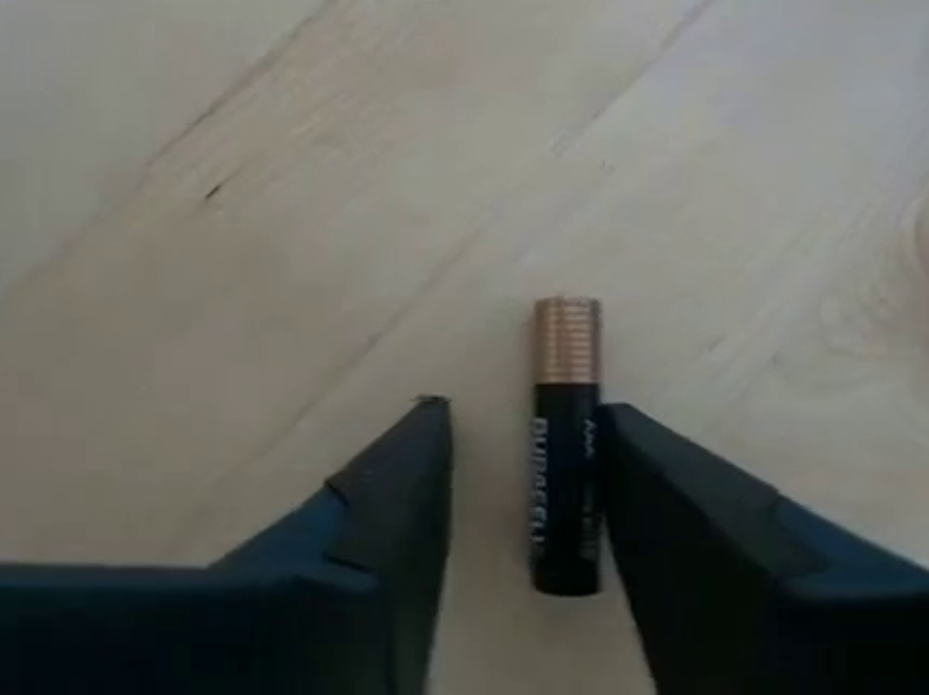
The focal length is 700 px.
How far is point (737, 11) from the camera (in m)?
0.103
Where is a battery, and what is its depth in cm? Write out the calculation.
Pixel: (564, 447)
Edge pixels: (564, 298), (564, 594)
Span in pixels = 594 - 298 = 296 px
Actual span ~ 3.9 cm
Distance = focal length * actual span / span in pixels = 700 * 3.9 / 296 = 9.2 cm
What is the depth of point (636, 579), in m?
0.087
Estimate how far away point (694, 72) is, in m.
0.102
